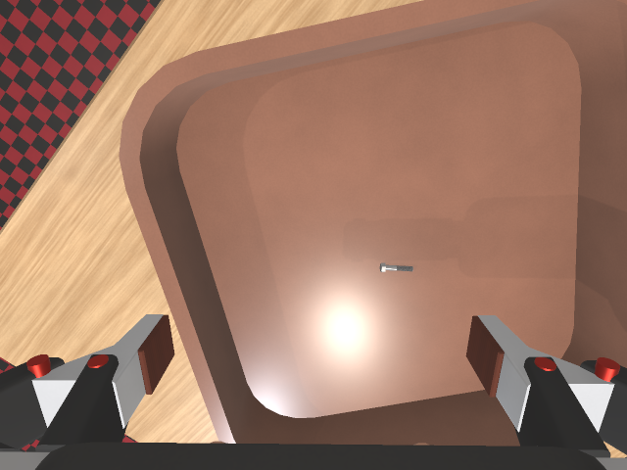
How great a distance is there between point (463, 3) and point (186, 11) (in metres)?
0.117

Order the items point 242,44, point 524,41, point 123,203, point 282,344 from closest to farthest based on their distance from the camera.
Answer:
1. point 242,44
2. point 524,41
3. point 123,203
4. point 282,344

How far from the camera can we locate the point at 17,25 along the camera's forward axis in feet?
2.737

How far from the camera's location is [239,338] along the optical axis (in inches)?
8.54

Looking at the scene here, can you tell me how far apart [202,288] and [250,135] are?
3.13 inches

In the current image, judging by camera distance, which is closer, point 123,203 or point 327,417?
point 123,203

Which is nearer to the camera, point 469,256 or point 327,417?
point 469,256

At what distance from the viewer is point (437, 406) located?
22.5cm

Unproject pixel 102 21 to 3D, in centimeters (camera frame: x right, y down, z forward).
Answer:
(-47.6, -48.3, 83.2)

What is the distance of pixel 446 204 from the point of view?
192 millimetres

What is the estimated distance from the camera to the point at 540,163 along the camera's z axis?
0.607 ft

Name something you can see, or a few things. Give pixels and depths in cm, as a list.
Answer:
- bolt [395,267]: 19.9 cm
- tray [389,176]: 18.7 cm

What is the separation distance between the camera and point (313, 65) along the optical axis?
17.0 centimetres

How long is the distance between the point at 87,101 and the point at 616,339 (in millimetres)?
1056

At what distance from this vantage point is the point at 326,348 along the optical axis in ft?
0.720

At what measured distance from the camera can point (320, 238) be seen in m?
0.197

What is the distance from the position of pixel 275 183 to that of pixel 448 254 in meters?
0.100

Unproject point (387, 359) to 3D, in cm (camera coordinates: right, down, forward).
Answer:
(4.5, 7.5, 22.3)
